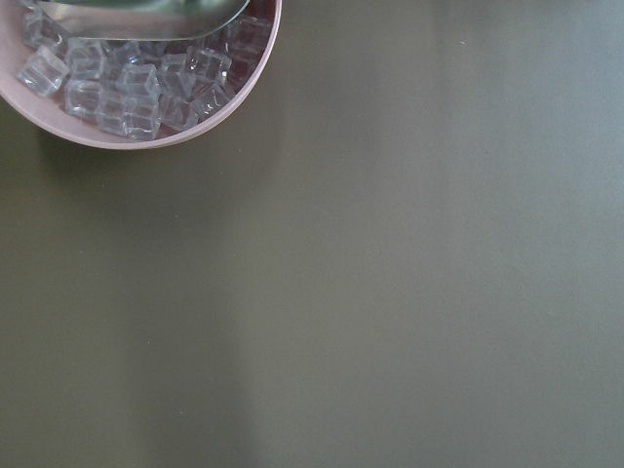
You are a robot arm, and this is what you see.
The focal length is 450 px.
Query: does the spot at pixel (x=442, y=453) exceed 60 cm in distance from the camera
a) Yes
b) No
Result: b
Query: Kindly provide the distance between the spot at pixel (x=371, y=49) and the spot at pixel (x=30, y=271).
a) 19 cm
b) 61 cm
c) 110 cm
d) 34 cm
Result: d
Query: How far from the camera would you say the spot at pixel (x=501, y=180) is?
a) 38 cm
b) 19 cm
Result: a
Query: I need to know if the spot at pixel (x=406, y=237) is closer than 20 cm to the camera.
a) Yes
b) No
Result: b
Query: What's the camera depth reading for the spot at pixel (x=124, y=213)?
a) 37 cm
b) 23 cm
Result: a
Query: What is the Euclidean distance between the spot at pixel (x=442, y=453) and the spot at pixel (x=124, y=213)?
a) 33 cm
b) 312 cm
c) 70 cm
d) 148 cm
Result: a
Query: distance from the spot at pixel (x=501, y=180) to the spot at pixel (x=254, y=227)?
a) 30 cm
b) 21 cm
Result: b
